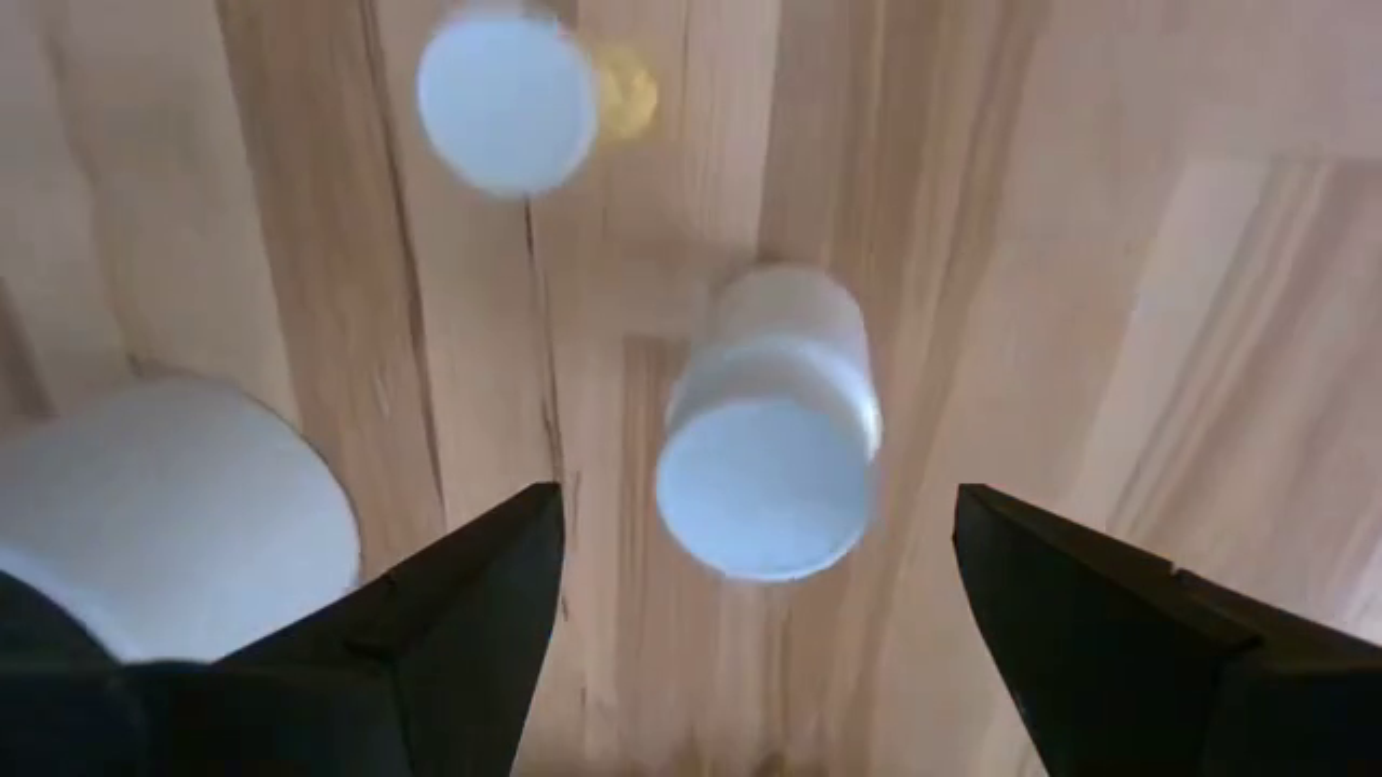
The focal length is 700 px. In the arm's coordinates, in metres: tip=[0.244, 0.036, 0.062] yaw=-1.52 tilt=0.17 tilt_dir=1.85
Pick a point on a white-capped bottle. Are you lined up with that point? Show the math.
White-capped bottle: pixel (769, 424)
Spot straight below the gripper: (770, 503)
Gap right in the image ≈ 0.000 m
Gap up in the image ≈ 0.014 m
Image right, in the arm's axes = (cos(yaw), sin(yaw)) = (cos(-1.52), sin(-1.52)) = (0.051, -0.999)
Image up, in the arm's axes = (-sin(yaw), cos(yaw)) = (0.999, 0.051)
Move = gap right × image right + gap up × image up = 0.000 × (0.051, -0.999) + 0.014 × (0.999, 0.051) = (0.014, 0.001) m
New position = tip + move = (0.244, 0.036) + (0.014, 0.001) = (0.258, 0.037) m
Distance to move = √(0.014² + 0.001²) = 0.014 m
Lined up (within 0.02 m)? 0.014 < 0.02, so yes
